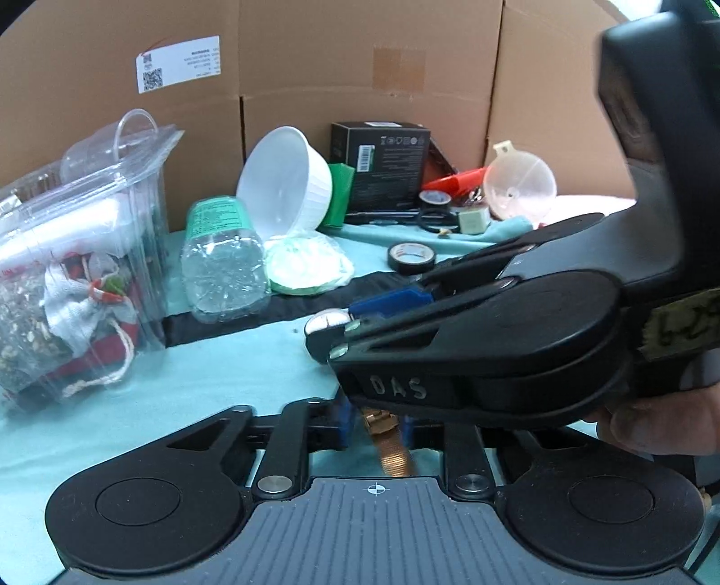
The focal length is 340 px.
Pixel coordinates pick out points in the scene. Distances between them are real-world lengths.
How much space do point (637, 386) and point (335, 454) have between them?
12.2 centimetres

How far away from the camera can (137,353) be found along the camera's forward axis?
0.522 feet

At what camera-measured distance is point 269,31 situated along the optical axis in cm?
22.1

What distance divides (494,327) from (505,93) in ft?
1.53

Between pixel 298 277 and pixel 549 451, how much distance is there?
198 mm

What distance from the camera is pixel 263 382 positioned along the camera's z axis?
167 millimetres

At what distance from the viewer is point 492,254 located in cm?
15.6

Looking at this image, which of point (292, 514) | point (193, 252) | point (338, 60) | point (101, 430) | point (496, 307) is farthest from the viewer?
point (338, 60)

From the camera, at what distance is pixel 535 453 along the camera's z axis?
6.6cm

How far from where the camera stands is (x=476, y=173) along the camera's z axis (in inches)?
13.89

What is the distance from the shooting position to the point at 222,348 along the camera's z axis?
18.3 centimetres

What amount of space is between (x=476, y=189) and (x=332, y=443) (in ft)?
1.15

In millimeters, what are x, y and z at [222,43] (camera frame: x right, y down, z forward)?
(-134, -233, 208)

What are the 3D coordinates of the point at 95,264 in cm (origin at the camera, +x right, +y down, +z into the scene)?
(-14.2, -2.1, 12.7)

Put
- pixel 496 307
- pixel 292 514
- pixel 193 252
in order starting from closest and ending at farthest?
pixel 292 514
pixel 496 307
pixel 193 252

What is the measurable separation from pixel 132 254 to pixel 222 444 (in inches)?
5.06

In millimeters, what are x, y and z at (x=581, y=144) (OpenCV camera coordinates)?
(405, -312, 506)

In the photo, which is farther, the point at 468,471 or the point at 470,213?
the point at 470,213

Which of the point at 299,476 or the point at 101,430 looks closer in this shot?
the point at 299,476

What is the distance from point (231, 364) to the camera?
0.17 metres

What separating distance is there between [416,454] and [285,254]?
17.0cm

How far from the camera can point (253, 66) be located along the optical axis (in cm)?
23.7
